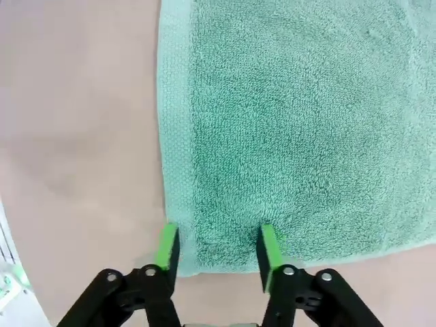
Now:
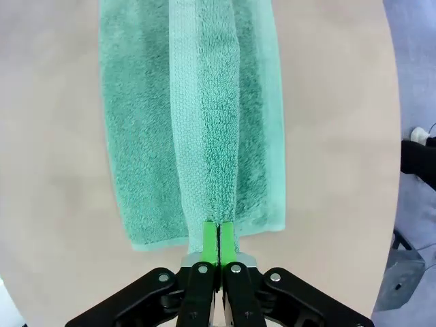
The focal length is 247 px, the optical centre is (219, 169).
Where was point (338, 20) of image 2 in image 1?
out of view
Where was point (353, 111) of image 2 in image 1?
out of view
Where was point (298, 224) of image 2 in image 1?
out of view
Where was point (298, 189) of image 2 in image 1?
out of view
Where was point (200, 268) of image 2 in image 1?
on the gripper
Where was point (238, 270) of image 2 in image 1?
on the gripper
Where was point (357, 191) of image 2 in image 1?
out of view
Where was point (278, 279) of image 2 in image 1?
on the gripper
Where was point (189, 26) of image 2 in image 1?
out of view
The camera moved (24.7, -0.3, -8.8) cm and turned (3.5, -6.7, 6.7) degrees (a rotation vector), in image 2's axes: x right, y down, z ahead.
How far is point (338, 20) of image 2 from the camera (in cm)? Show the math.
Same point in image 1: out of view, so can't triangulate
Depth ≈ 18.1 cm
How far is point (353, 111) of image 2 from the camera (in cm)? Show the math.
Same point in image 1: out of view, so can't triangulate
Depth ≈ 19.8 cm
